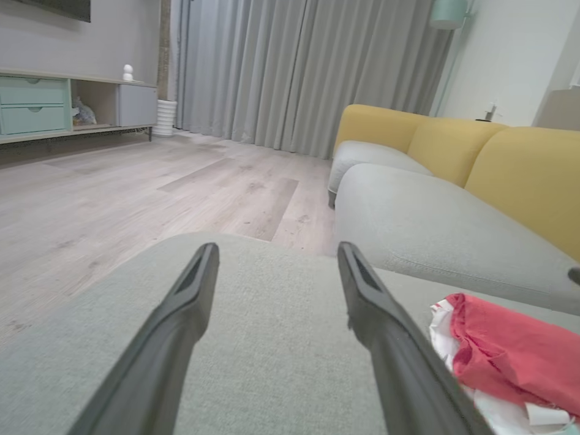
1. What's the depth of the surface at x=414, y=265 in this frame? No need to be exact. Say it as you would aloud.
twenty-three inches
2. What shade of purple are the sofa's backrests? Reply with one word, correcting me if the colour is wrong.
Yellow
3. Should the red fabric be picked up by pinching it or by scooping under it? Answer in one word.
Pinching
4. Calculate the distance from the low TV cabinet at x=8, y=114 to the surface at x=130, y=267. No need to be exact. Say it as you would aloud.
sixty-eight inches
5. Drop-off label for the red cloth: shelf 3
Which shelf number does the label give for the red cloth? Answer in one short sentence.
The label says shelf 3.
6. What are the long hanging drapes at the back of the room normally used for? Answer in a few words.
Covering a window and blocking light
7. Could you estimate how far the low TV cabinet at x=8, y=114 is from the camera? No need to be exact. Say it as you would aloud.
fifty-six inches
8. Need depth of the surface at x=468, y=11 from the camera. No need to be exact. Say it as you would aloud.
one hundred eleven inches
